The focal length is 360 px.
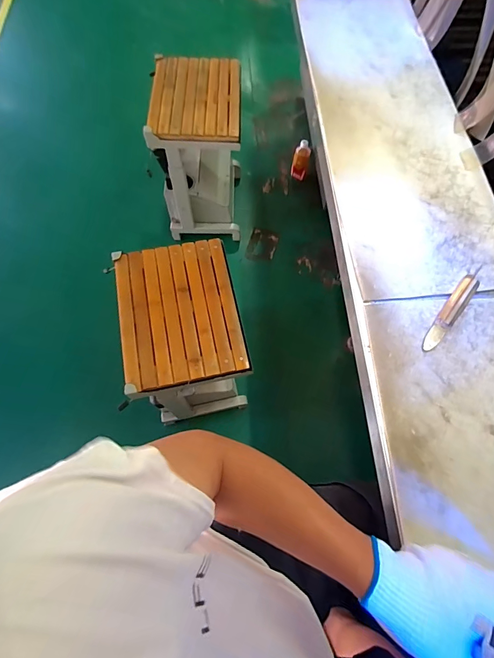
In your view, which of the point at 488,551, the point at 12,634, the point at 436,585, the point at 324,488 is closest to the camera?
the point at 12,634

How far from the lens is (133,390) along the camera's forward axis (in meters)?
0.794

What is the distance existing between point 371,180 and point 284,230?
89.8 centimetres

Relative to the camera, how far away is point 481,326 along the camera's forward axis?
0.579 meters

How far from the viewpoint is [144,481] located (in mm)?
260

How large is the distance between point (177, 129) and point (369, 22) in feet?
1.962

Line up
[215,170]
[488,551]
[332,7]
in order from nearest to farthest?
[488,551]
[332,7]
[215,170]

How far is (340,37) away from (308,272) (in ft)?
2.612

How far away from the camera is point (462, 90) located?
77.1cm

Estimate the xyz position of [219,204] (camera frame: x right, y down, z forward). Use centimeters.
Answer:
(-11.1, -49.7, 140.5)

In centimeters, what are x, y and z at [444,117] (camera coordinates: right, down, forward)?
(43.2, -46.4, 76.4)

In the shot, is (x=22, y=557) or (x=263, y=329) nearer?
(x=22, y=557)

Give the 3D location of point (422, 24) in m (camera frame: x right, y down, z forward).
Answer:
(0.447, -0.775, 0.882)

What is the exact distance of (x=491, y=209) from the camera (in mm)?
672

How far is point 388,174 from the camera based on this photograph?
0.709m

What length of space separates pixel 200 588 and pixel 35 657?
7.75 inches

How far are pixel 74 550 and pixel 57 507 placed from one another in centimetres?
2.6

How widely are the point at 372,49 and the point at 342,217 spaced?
528 mm

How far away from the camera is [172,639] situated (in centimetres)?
23.1

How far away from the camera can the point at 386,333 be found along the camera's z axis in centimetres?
57.7

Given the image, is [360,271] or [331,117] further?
[331,117]

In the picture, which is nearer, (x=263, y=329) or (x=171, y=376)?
(x=171, y=376)

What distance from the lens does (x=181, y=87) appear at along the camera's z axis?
1179 mm
